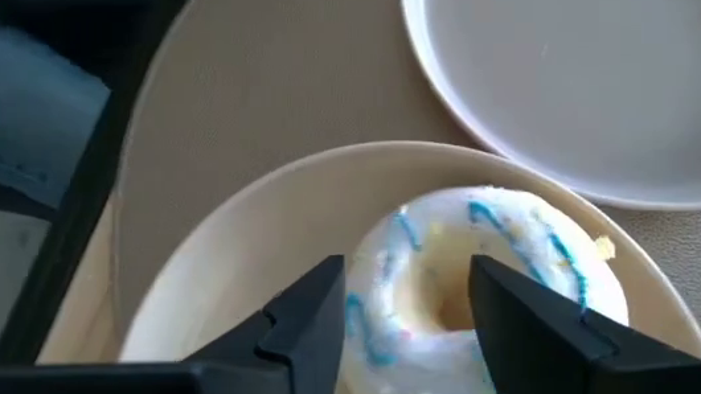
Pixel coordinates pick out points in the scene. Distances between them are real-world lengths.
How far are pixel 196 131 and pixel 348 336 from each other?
0.415 feet

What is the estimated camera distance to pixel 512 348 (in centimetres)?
7.9

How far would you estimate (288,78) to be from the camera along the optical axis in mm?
196

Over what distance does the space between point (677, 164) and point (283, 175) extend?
14.6 cm

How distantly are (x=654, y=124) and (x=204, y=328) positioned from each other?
0.187 m

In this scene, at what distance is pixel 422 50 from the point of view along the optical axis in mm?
167

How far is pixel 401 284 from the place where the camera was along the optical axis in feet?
0.399

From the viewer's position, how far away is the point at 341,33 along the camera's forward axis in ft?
0.644

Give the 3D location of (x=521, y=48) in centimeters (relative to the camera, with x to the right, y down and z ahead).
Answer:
(7.0, -6.1, 17.2)

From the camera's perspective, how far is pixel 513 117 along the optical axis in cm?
16.5

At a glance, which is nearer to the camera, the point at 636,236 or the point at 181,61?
the point at 636,236

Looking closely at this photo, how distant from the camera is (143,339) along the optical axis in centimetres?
15.5

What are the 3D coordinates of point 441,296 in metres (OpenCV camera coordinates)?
(0.027, 0.029, 0.125)

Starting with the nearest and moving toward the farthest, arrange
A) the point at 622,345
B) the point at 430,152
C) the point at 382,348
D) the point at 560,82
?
1. the point at 622,345
2. the point at 382,348
3. the point at 430,152
4. the point at 560,82

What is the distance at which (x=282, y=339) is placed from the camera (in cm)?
6.5

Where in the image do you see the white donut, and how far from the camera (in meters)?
[409, 370], 0.110 meters

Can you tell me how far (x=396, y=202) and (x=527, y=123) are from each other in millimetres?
63

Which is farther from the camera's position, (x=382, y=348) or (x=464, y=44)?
(x=464, y=44)
